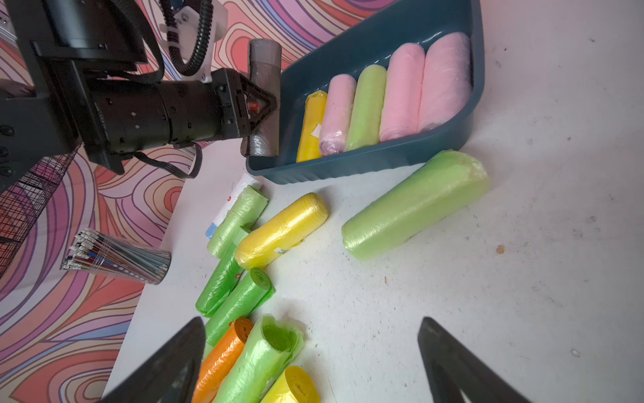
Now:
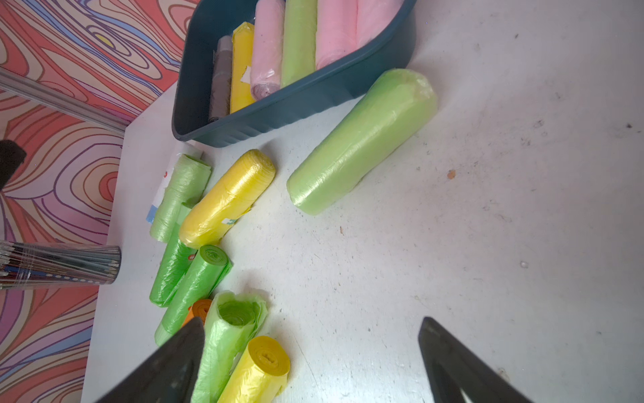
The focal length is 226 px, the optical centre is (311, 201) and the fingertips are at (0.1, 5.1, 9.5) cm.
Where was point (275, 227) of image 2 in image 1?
[321, 265]
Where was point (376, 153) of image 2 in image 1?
[428, 217]
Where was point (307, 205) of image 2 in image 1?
[359, 251]
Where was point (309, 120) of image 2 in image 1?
[365, 175]
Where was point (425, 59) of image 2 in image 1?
[480, 144]
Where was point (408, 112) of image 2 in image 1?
[462, 188]
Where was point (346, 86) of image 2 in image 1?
[404, 154]
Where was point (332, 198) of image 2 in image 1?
[381, 249]
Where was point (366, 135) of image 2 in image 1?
[421, 201]
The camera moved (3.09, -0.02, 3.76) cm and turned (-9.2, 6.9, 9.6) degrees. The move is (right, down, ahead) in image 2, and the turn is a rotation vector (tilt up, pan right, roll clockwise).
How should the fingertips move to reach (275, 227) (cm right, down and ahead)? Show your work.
Same point in image 1: (321, 265)
Lens distortion: small
Corrected for the turn = (321, 265) rotated by (9.2, -6.9, -9.6) degrees = (301, 227)
Shift in x = 301 - 275 = 26 px
Pixels from centre = 301 - 311 = -10 px
Depth = (focal length × move right - pixels from centre × move ahead) / shift = (226 × 3.09 - (-10) × 3.76) / 26 = (698.34 - (-37.6)) / 26 = 735.94 / 26 = 28.3 cm
Right of the camera ≈ -4.4 cm
Down from the camera ≈ 3.1 cm
From the fingertips = (right, down, depth) - fingertips = (-4.4, 3.1, 28.3) - (0.1, 5.1, 9.5) = (-4.5, -2.0, 18.8) cm
Between the fingers? no
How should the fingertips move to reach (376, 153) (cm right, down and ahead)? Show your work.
Same point in image 1: (428, 217)
Lens distortion: small
Corrected for the turn = (428, 217) rotated by (9.2, -6.9, -9.6) degrees = (394, 164)
Shift in x = 394 - 376 = 18 px
Pixels from centre = 394 - 311 = 83 px
Depth = (focal length × move right - pixels from centre × move ahead) / shift = (226 × 3.09 - 83 × 3.76) / 18 = (698.34 - 312.08) / 18 = 386.26 / 18 = 21.5 cm
Right of the camera ≈ 6.2 cm
Down from the camera ≈ -4.2 cm
From the fingertips = (right, down, depth) - fingertips = (6.2, -4.2, 21.5) - (0.1, 5.1, 9.5) = (6.1, -9.3, 12.0) cm
Between the fingers? no
